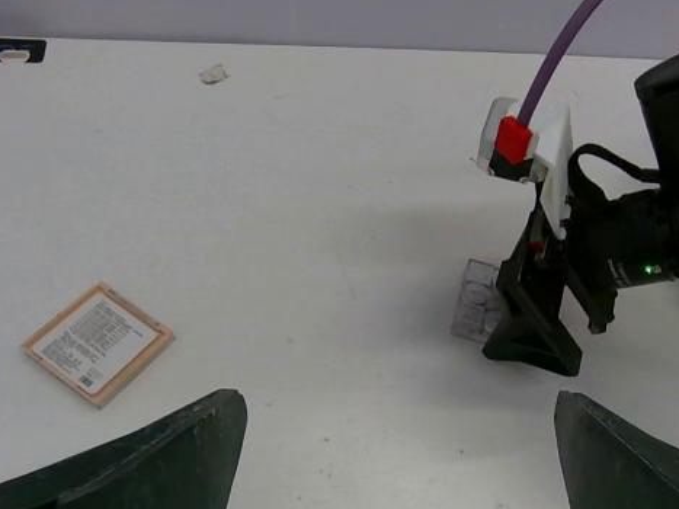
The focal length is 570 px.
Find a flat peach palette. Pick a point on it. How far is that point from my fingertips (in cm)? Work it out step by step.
Where the fingertips would meet: at (397, 404), depth: about 14.9 cm
Flat peach palette: at (98, 343), depth: about 38.8 cm
Forward = object depth - fingertip depth = 38.8 - 14.9 = 23.9 cm
Right of the fingertips: about -21.4 cm
Down from the fingertips: about -1.4 cm
Distance = sqrt(forward^2 + right^2 + down^2) = sqrt(23.9^2 + (-21.4)^2 + (-1.4)^2) = 32.1 cm
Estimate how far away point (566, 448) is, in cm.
14.0
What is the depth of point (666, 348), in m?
0.474
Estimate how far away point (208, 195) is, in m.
0.479
